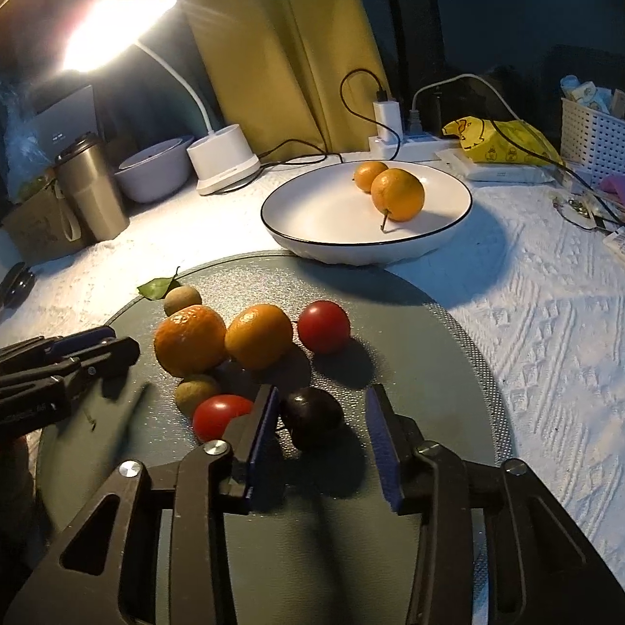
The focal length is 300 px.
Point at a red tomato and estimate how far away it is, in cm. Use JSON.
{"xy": [323, 322], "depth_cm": 14.4}
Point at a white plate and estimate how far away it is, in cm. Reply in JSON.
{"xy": [318, 216], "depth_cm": 26.1}
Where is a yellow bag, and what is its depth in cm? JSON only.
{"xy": [483, 144], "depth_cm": 25.0}
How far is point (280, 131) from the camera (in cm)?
40.1
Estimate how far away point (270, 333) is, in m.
0.145
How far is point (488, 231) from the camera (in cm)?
21.3
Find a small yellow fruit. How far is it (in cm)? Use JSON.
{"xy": [366, 172], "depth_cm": 26.1}
